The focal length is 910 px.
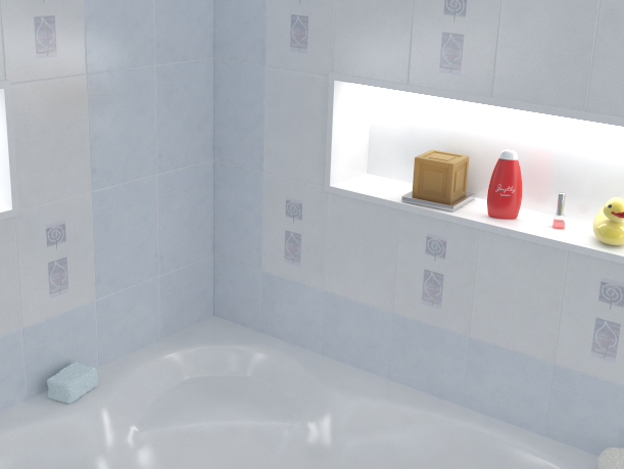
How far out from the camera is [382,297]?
269 centimetres

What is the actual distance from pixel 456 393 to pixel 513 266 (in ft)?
1.47

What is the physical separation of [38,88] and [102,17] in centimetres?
28

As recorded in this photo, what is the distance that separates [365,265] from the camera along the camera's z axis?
2.69 m

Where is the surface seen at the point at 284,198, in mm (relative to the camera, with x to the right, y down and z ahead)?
(-85, -112, 2825)

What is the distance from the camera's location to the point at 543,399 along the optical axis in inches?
95.9

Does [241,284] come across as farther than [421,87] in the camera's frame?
Yes

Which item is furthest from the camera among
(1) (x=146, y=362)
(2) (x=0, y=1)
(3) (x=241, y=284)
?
(3) (x=241, y=284)

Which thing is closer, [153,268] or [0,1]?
[0,1]

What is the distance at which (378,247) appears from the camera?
2.65 metres

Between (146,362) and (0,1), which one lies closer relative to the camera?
(0,1)

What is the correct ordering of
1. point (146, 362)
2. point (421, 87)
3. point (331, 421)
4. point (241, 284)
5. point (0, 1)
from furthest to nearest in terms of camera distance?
point (241, 284) > point (146, 362) > point (331, 421) > point (421, 87) > point (0, 1)

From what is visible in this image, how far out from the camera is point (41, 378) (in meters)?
2.60

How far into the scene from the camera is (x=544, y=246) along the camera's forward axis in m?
2.32

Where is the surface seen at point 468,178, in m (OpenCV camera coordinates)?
(0.46, -0.16, 2.63)

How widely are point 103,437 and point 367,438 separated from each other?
0.73m

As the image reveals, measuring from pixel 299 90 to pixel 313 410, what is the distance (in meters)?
0.95

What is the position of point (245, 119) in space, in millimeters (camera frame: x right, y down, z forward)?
(-208, -362, 2842)

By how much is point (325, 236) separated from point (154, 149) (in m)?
0.58

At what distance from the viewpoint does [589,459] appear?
2363 mm

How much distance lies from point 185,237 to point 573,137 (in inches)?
49.8

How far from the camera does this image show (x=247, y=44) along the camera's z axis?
2765 millimetres

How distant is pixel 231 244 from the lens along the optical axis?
3.02 meters
